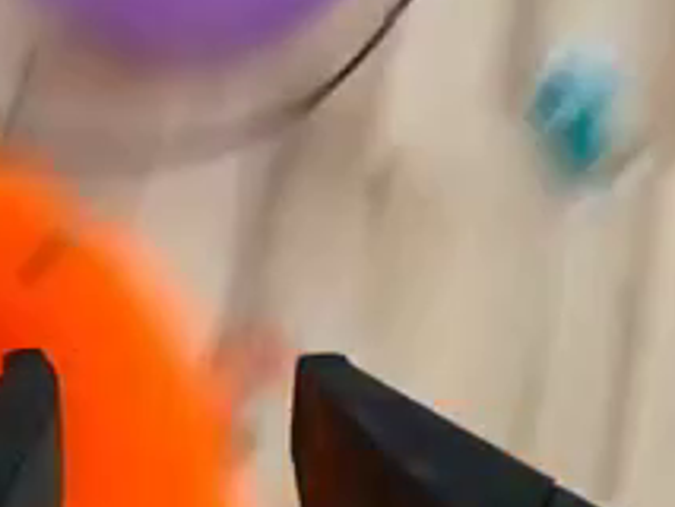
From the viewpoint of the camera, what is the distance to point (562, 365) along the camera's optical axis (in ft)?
1.472

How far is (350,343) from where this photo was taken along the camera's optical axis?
1.341 feet

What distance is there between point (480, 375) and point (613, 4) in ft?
0.599

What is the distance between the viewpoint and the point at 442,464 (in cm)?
8.3

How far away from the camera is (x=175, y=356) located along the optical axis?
0.774 feet

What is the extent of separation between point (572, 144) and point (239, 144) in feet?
0.494

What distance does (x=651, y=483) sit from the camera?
1.500 ft

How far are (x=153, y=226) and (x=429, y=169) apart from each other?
0.120 metres

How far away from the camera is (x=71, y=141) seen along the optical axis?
372 millimetres

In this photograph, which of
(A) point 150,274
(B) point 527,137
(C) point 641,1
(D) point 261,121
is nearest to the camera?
(A) point 150,274

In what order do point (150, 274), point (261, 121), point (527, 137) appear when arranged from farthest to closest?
point (527, 137) → point (261, 121) → point (150, 274)

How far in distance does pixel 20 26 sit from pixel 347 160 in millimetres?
139

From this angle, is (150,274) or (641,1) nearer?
(150,274)

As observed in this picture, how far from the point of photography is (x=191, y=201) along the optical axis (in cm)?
38.9

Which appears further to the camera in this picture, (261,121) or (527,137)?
(527,137)

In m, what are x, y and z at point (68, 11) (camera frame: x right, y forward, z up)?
(-0.094, 0.349, 0.085)

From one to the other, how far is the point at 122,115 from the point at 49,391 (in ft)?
0.989

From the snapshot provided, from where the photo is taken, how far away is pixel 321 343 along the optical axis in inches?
15.88

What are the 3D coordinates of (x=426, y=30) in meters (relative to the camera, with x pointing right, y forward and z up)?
(0.034, 0.448, 0.094)

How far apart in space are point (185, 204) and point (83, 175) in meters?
0.040

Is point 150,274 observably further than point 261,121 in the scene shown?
No

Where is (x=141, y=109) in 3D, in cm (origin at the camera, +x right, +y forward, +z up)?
(-7.5, 38.6, 5.5)

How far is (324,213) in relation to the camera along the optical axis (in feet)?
1.356
